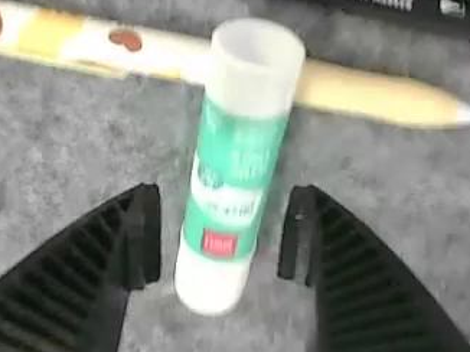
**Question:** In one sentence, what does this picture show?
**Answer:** A green-and-white glue stick and a pale yellow pen lie on a grey surface, with the black jaws of a gripper on either side of the glue stick.

**Question:** What's the range from the camera to the yellow pen at 104,41? A rough figure will do. Tell me briefly.
**Answer:** Roughly 0.16 meters from the viewpoint.

**Question:** Is the breadth of the green-and-white glue stick at 235,166 smaller than 0.04 meters? Reply YES or NO.
**Answer:** YES.

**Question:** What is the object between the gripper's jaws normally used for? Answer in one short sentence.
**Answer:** It is used for sticking paper together.

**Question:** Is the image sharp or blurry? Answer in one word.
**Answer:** Blurry

